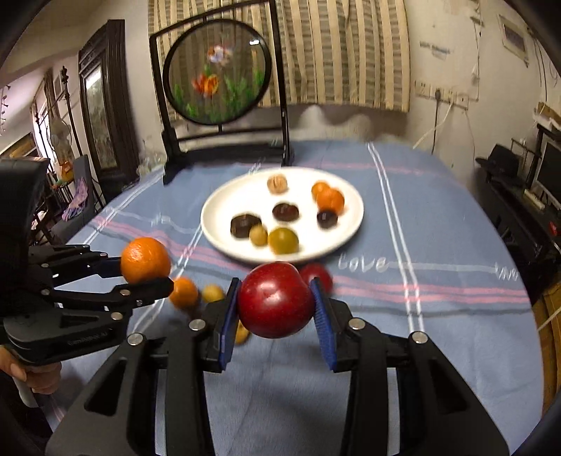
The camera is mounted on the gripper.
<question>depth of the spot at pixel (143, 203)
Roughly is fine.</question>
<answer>45 cm</answer>
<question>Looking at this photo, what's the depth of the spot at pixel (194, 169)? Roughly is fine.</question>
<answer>58 cm</answer>
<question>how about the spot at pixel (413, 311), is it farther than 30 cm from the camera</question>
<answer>nope</answer>
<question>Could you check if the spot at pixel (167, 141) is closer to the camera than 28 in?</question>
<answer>yep</answer>
